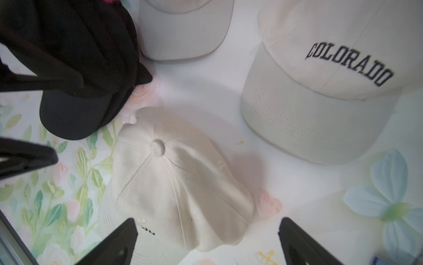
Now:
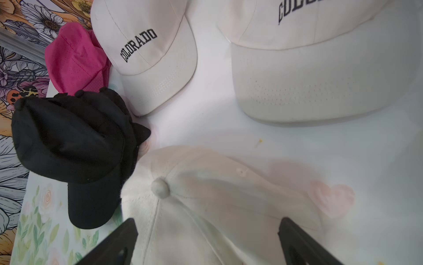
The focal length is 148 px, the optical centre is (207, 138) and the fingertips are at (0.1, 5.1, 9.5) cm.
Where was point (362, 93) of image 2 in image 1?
[325, 149]
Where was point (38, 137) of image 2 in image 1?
[33, 24]
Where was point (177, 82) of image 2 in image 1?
[197, 48]
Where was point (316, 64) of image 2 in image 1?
[311, 110]
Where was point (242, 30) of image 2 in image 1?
[276, 38]
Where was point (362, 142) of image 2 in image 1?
[305, 180]
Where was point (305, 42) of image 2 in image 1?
[314, 87]
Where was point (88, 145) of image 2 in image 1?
[87, 62]
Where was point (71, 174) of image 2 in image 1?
[59, 80]
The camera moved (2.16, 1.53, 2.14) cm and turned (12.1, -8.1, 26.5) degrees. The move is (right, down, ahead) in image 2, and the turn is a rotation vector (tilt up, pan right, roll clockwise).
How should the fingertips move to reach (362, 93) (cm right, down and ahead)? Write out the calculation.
Match in image 1: (325, 149)
Lens distortion: small, but non-square pixels can throw off triangulation
Depth ≈ 14.3 cm
Right of the camera ≈ 15.0 cm
Down from the camera ≈ -4.1 cm
From the fingertips = (right, down, depth) - fingertips = (15.0, -4.1, 14.3) - (0.1, 5.1, 9.5) = (14.9, -9.2, 4.8) cm
If I closed now, would that point be between the fingertips? no
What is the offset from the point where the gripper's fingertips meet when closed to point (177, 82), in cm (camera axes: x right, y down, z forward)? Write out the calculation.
Match in image 1: (197, 48)
Lens distortion: small, but non-square pixels can throw off triangulation
Depth ≈ 25.5 cm
Right of the camera ≈ -5.2 cm
Down from the camera ≈ -9.0 cm
From the fingertips = (right, down, depth) - fingertips = (-5.2, -9.0, 25.5) - (0.1, 5.1, 9.5) = (-5.3, -14.1, 16.0) cm
If I closed now, would that point be between the fingertips? no
